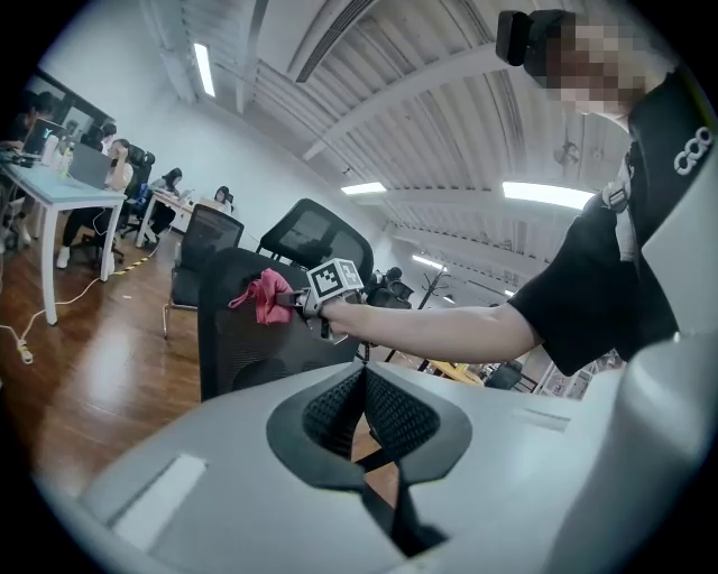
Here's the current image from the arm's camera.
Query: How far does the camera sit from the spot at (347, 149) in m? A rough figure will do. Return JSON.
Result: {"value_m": 2.7}
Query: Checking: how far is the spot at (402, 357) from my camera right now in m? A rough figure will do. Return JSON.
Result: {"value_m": 3.3}
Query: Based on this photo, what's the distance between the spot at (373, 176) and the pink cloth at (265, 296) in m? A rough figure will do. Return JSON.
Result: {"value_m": 3.7}
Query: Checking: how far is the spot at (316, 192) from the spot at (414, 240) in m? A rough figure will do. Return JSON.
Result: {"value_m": 2.8}
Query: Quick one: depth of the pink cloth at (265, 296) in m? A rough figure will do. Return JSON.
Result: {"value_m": 0.4}
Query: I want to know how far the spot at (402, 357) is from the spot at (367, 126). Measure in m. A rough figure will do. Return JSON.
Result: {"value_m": 4.1}
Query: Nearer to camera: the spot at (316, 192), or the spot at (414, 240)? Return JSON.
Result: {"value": "spot at (316, 192)"}
